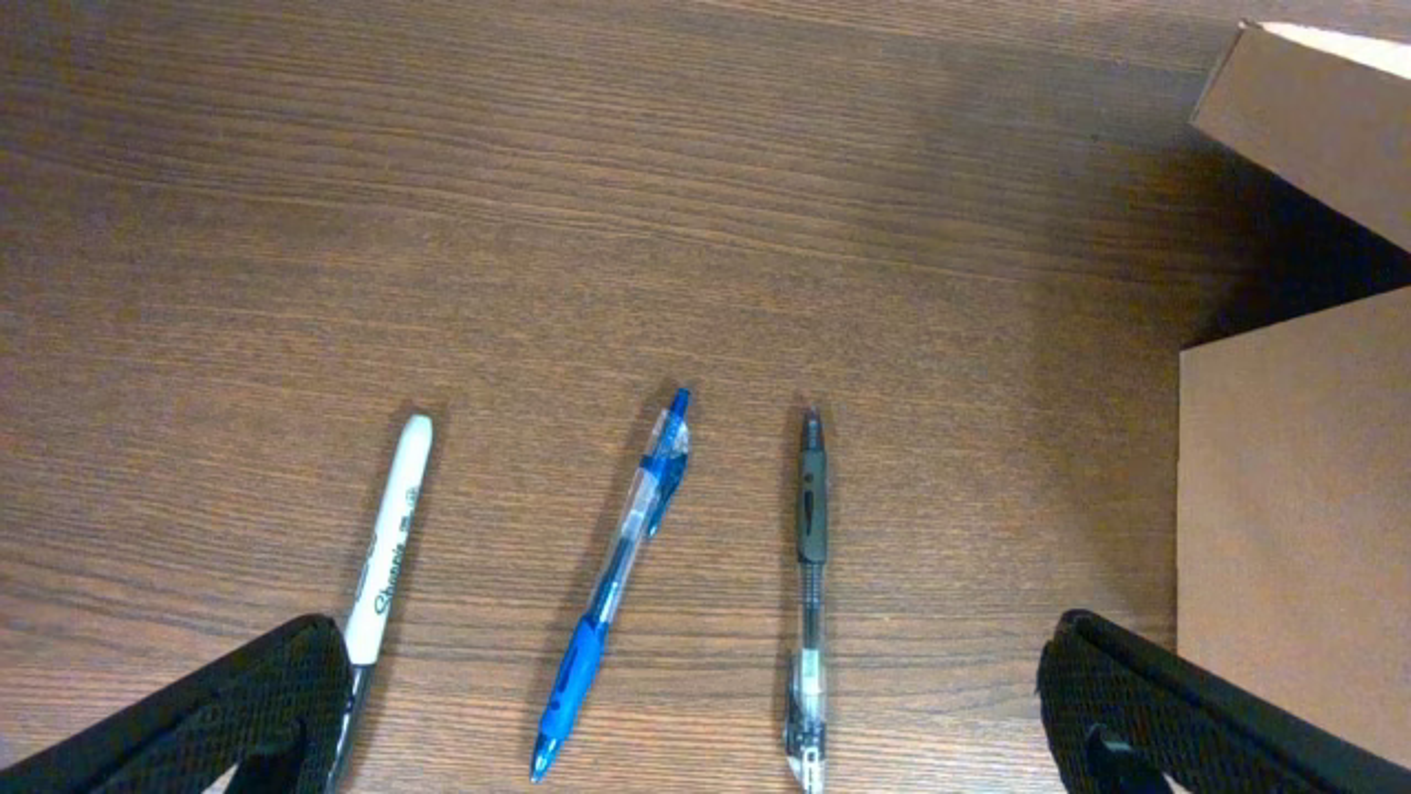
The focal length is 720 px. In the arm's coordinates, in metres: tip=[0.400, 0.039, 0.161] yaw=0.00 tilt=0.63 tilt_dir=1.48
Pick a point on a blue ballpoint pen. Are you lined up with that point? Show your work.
Blue ballpoint pen: at (614, 585)
Where the gripper would land if it went straight down: (673, 568)
Error right in the picture ≈ -0.021 m
Error up in the picture ≈ -0.006 m
Picture right, in the arm's axes = (cos(yaw), sin(yaw)) = (cos(0.00), sin(0.00)) = (1.000, 0.000)
Picture up, in the arm's axes = (-sin(yaw), cos(yaw)) = (0.000, 1.000)
Move = error right × picture right + error up × picture up = -0.021 × (1.000, 0.000) + (-0.006) × (0.000, 1.000) = (-0.021, -0.006) m
New position = tip + move = (0.400, 0.039) + (-0.021, -0.006) = (0.379, 0.033) m
Length of the move = √((-0.021)² + (-0.006)²) = 0.022 m
Lined up (within 0.02 m)? 0.022 ≥ 0.02, so no
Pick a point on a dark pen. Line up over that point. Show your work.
Dark pen: at (805, 596)
Where the gripper would land if it went straight down: (673, 568)
Error right in the picture ≈ 0.049 m
Error up in the picture ≈ -0.010 m
Picture right, in the arm's axes = (cos(yaw), sin(yaw)) = (cos(0.00), sin(0.00)) = (1.000, 0.000)
Picture up, in the arm's axes = (-sin(yaw), cos(yaw)) = (0.000, 1.000)
Move = error right × picture right + error up × picture up = 0.049 × (1.000, 0.000) + (-0.010) × (0.000, 1.000) = (0.049, -0.010) m
New position = tip + move = (0.400, 0.039) + (0.049, -0.010) = (0.449, 0.029) m
Length of the move = √(0.049² + (-0.010)²) = 0.050 m
Lined up before moving (within 0.02 m)? 0.050 ≥ 0.02, so no
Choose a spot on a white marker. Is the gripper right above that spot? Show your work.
White marker: at (391, 541)
Where the gripper would land if it went straight down: (673, 568)
Error right in the picture ≈ -0.098 m
Error up in the picture ≈ 0.009 m
Picture right, in the arm's axes = (cos(yaw), sin(yaw)) = (cos(0.00), sin(0.00)) = (1.000, 0.000)
Picture up, in the arm's axes = (-sin(yaw), cos(yaw)) = (0.000, 1.000)
Move = error right × picture right + error up × picture up = -0.098 × (1.000, 0.000) + 0.009 × (0.000, 1.000) = (-0.098, 0.009) m
New position = tip + move = (0.400, 0.039) + (-0.098, 0.009) = (0.302, 0.048) m
Length of the move = √((-0.098)² + 0.009²) = 0.098 m
Lined up (within 0.02 m)? 0.098 ≥ 0.02, so no
